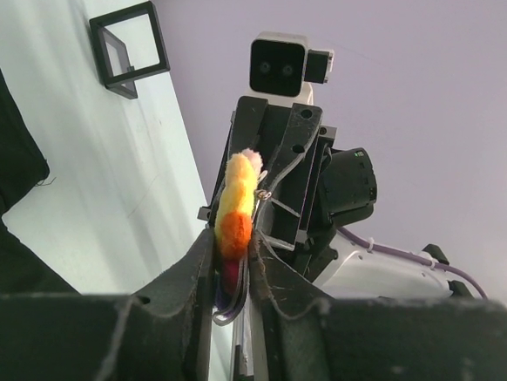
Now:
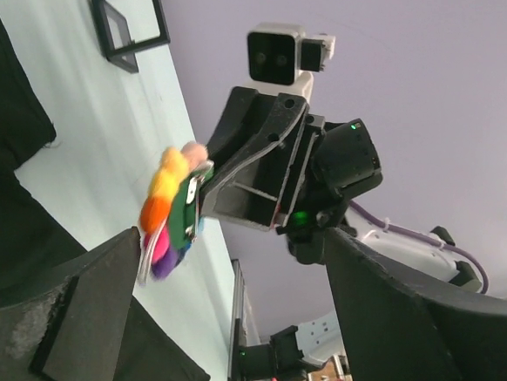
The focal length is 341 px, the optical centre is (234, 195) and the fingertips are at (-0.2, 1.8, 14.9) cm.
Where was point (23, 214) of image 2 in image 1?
[9, 263]
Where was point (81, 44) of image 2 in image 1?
[79, 72]
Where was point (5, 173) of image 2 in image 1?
out of view
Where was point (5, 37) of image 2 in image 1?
out of view
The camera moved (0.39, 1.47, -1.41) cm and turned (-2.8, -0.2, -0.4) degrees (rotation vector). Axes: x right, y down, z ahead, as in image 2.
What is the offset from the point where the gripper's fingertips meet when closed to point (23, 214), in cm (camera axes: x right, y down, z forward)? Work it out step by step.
In image 1: (9, 263)
Lens distortion: small
Corrected for the turn = (9, 263) rotated by (2.8, 0.2, 0.4) degrees = (12, 244)
Parallax in y = 244 - 214 = 30 px
Pixels from centre = 244 - 195 = 49 px
Depth = (focal length · move down - pixels from centre · move ahead) / parallax = (341 · 1.47 - 49 · (-1.41)) / 30 = (501.27 - (-69.09)) / 30 = 570.36 / 30 = 19.0 cm
Right of the camera ≈ -11.9 cm
Down from the camera ≈ 1.0 cm
Offset = (right, down, depth) - fingertips = (-11.9, 1.0, 19.0) - (-0.2, 1.8, 14.9) = (-11.7, -0.8, 4.1) cm
Would closing now pinch that exact spot? no
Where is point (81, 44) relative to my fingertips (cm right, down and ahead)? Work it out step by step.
In image 1: (79, 72)
Lens distortion: small
Corrected for the turn = (79, 72) rotated by (2.8, 0.2, 0.4) degrees = (78, 52)
Parallax in y = 52 - 44 = 8 px, too small to triangulate
Depth ≈ 31.5 cm
Right of the camera ≈ -14.3 cm
Down from the camera ≈ -14.1 cm
Offset = (right, down, depth) - fingertips = (-14.3, -14.1, 31.5) - (-0.2, 1.8, 14.9) = (-14.1, -15.9, 16.6) cm
Would closing now pinch that exact spot? no
